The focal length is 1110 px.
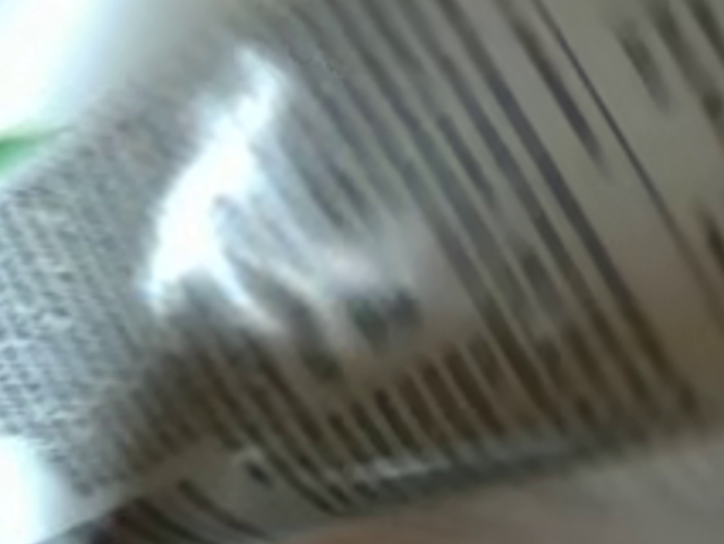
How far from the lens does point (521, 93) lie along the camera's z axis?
0.089m

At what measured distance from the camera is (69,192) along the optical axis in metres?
0.101

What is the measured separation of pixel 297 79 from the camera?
93 mm

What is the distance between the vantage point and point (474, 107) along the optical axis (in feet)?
0.297

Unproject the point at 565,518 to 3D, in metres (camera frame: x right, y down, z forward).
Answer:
(0.023, 0.028, 0.125)

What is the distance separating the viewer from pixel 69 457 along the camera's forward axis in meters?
0.110

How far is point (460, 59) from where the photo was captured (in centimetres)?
9.0

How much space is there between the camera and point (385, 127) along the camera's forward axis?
93mm

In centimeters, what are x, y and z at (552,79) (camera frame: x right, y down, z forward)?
(1.5, -1.5, 8.9)

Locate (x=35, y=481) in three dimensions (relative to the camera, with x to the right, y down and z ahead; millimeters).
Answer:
(-33, 21, 112)

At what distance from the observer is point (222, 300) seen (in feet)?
0.331

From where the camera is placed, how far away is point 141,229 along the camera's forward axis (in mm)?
100
